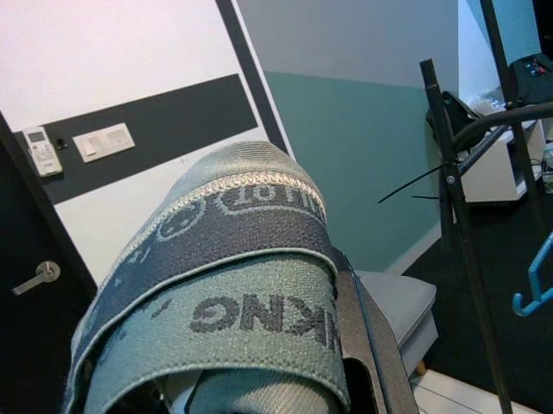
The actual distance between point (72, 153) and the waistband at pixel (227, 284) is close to 103.9cm.
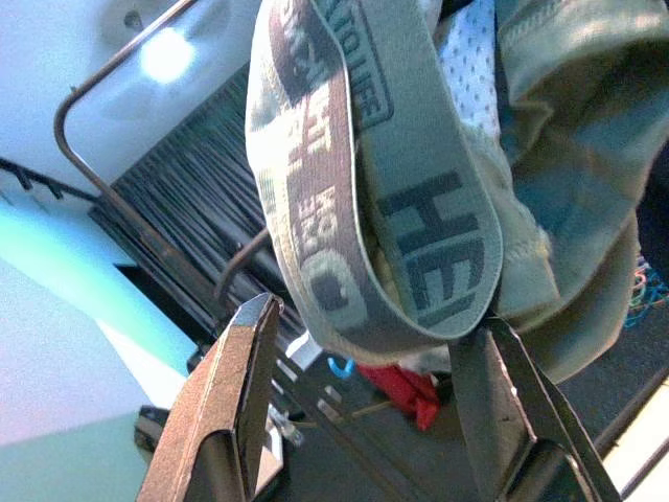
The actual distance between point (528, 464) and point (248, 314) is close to 6.0cm.
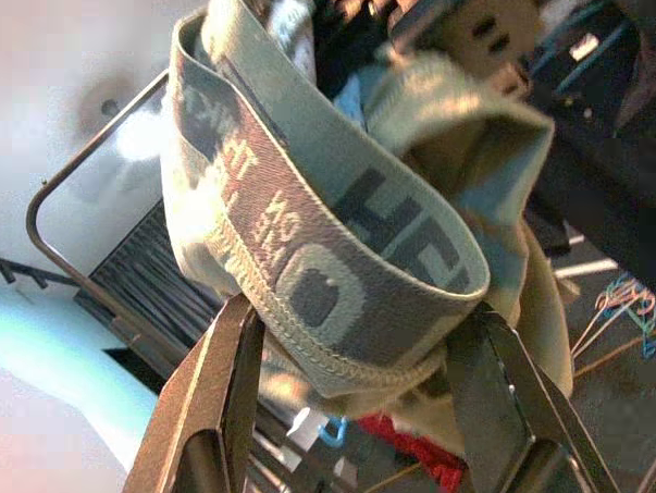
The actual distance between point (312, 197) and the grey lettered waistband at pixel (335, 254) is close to 1.0cm.
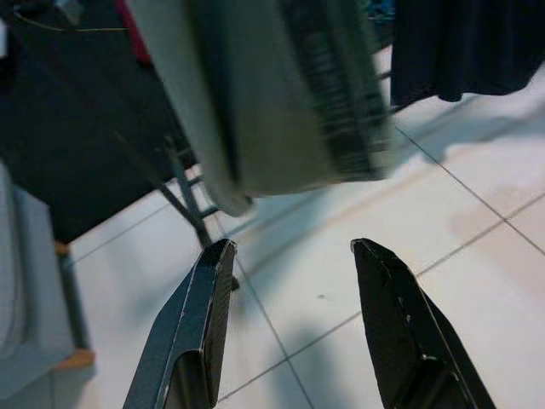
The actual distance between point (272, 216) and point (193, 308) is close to 76.9cm.
